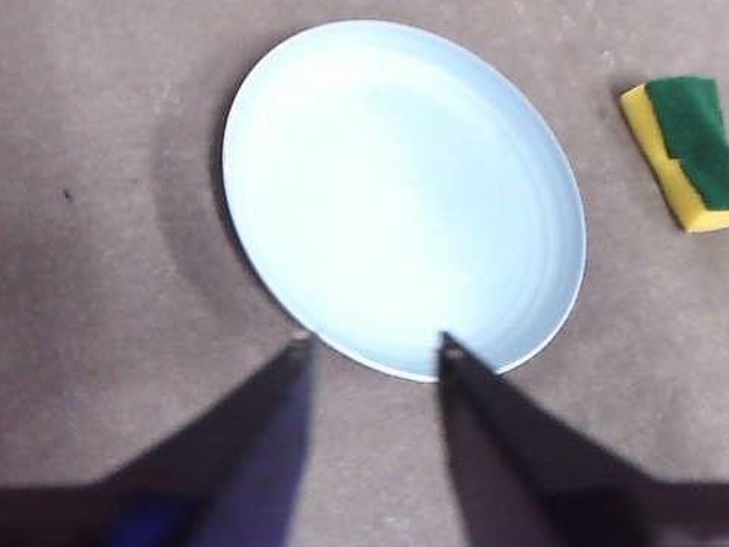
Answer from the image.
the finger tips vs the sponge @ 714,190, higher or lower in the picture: lower
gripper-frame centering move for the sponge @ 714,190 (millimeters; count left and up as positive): (-213, -63)
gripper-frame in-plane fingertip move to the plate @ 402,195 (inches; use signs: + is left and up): (-0.6, -1.8)
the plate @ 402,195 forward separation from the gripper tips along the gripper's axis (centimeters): 23.3
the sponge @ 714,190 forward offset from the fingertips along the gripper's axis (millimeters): 294
